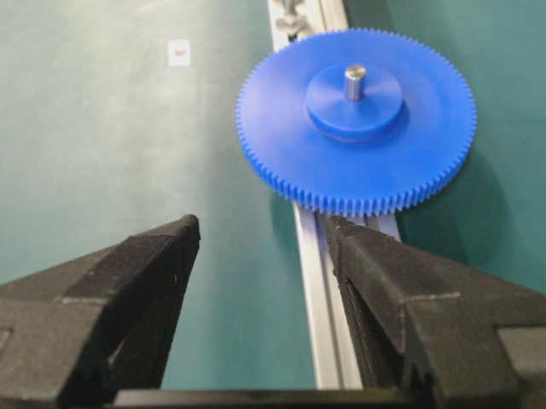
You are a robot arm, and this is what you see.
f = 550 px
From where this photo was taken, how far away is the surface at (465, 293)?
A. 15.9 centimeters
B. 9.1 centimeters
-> B
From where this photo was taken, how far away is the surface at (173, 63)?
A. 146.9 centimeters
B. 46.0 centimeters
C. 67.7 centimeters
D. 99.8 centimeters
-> B
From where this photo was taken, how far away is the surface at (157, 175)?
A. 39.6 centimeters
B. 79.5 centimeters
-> A
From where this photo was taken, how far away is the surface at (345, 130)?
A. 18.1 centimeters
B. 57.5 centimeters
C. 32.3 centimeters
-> C
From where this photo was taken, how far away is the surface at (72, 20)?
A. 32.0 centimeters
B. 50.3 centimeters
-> B
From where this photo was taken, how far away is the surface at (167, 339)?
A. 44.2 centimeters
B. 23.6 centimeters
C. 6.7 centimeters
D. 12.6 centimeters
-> D
